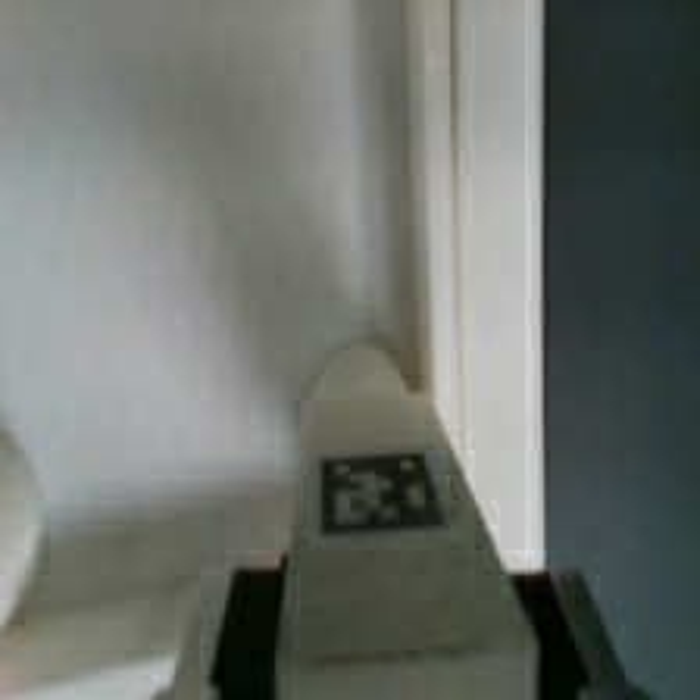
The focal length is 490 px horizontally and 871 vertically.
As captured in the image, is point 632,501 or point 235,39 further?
point 632,501

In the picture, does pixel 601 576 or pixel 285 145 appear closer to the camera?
pixel 285 145

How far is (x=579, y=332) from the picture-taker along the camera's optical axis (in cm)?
15.4

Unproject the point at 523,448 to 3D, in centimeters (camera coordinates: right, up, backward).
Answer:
(4.3, -1.5, -12.6)

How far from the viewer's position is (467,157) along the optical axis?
0.118 metres

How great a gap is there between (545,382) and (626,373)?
2.6cm

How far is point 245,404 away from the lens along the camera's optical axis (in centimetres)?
14.5

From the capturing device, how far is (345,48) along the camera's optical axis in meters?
0.137

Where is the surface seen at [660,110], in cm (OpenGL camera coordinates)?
(9.2, 3.9, -14.8)

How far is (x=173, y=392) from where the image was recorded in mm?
144

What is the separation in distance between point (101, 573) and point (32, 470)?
26mm

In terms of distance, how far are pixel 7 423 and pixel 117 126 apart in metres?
0.059

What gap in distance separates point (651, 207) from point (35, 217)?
0.591ft

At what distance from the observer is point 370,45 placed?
13.7cm

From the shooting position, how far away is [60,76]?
0.443 ft

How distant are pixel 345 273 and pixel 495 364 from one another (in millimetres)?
45

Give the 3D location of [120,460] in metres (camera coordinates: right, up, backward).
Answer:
(-0.068, -0.019, -0.145)

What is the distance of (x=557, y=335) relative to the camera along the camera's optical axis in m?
0.154

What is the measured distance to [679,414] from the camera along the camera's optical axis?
0.522 feet

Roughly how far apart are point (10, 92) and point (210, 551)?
9.1 cm
